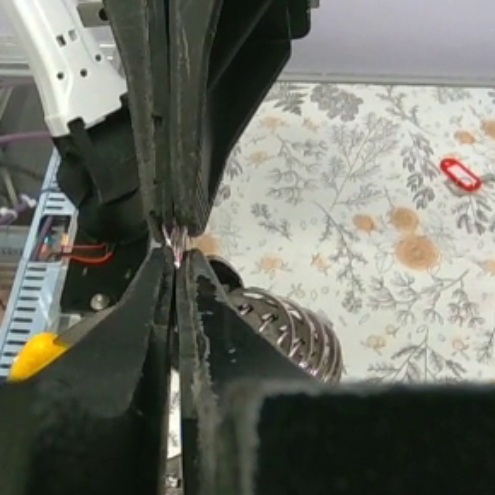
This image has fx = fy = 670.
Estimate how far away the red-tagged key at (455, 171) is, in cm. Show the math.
Physical size ≈ 4.4 cm
Edge pixels: (442, 161), (477, 188)
Apparent size = √((477 − 442)² + (188 − 161)²) = 44 px
Distance = focal length × physical size ÷ apparent size = 670 × 4.4 ÷ 44 = 67.0 cm
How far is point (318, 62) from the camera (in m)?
0.857
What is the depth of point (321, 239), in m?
0.630
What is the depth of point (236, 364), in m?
0.083
